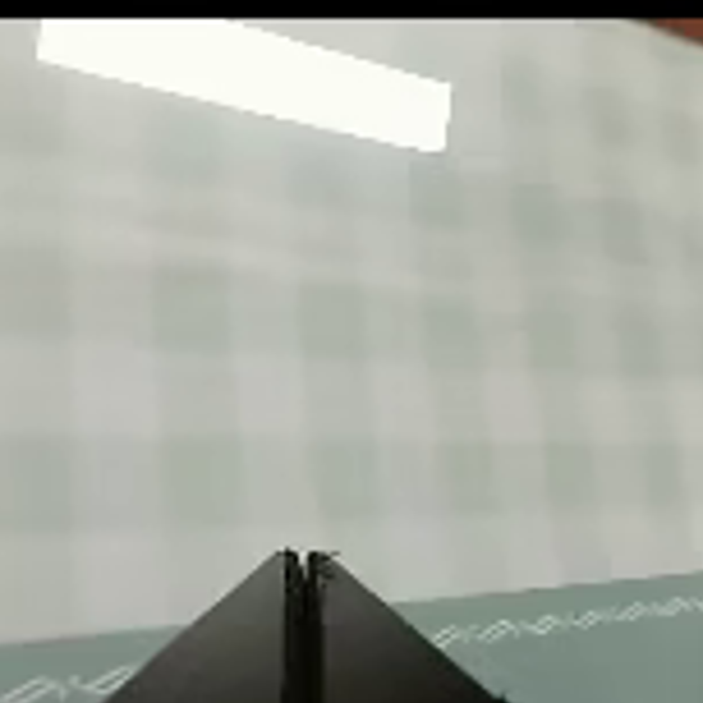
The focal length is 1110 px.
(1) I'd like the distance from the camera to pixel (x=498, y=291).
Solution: Depth: 60.4 centimeters.
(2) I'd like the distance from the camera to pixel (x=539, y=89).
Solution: Depth: 67.8 centimeters.
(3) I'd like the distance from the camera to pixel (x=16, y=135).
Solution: Depth: 45.5 centimeters.
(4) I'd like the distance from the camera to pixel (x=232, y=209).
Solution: Depth: 51.2 centimeters.
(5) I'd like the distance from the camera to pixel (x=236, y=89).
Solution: Depth: 53.0 centimeters.
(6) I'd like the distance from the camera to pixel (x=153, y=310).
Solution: Depth: 47.3 centimeters.
